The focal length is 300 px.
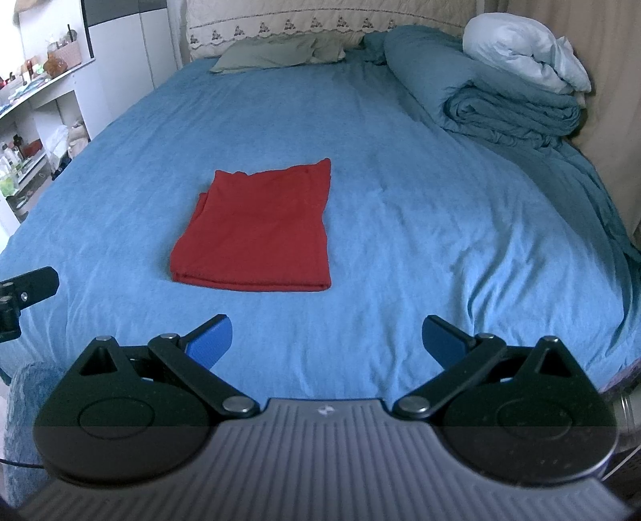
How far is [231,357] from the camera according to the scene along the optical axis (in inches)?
14.87

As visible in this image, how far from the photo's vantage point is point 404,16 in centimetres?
123.4

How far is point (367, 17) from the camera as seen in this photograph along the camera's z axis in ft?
4.121

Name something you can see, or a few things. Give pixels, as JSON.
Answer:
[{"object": "rolled blue duvet", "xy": [500, 100]}, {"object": "white pillow", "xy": [525, 55]}]

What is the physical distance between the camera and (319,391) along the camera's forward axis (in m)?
0.348
